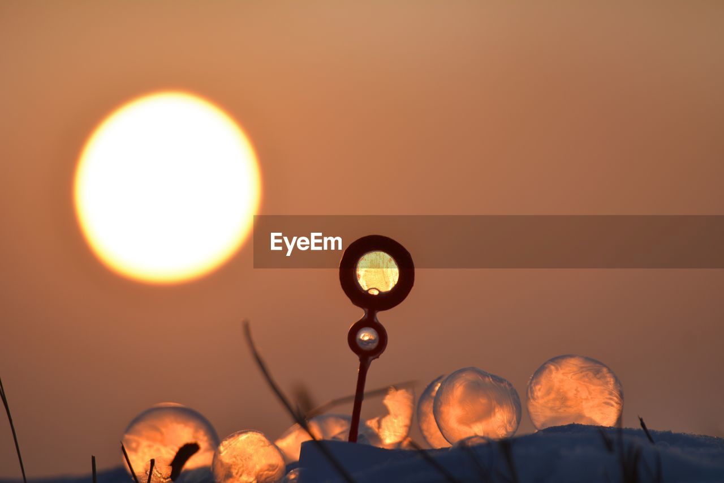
The actual length of the large frozen bubble at 574,393 is close to 3.1 cm.
To grasp the frozen soap bubble at 167,440, the gripper must open about 3.0 cm.
From where the picture was taken, the bubble wand at 373,293 is about 33.1 cm away.
The frozen soap bubble at 167,440 has a depth from the camera of 34.1 cm.
